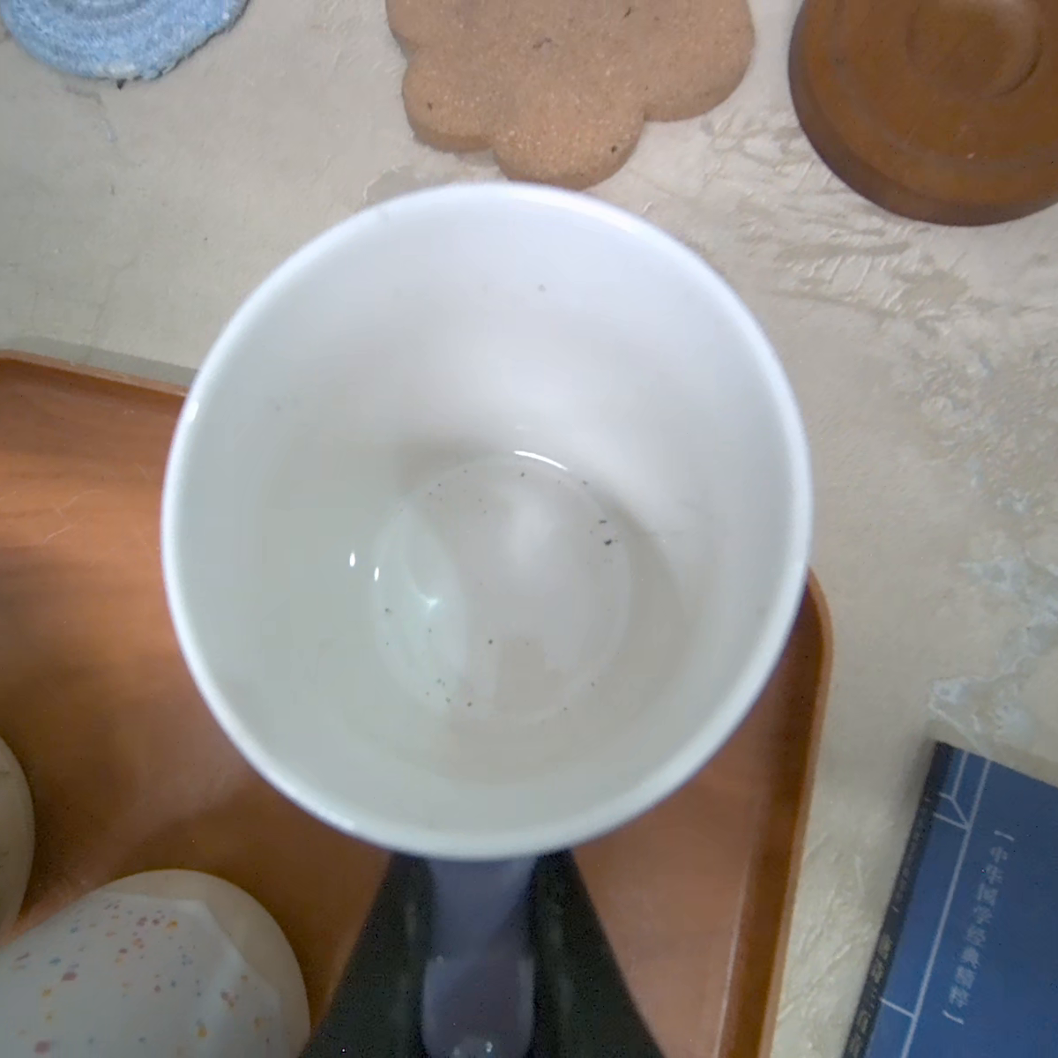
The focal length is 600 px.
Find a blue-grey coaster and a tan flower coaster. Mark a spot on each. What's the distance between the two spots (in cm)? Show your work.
Blue-grey coaster: at (96, 38), depth: about 22.4 cm
Tan flower coaster: at (537, 82), depth: about 20.5 cm
Difference across the image: about 16.7 cm
Depth difference = 22.4 - 20.5 = 1.9 cm
Distance = sqrt(difference across the image^2 + depth difference^2) = sqrt(16.7^2 + 1.9^2) = 16.8 cm
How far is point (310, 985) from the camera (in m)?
0.18
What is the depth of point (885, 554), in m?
0.18
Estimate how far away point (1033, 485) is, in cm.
18.1
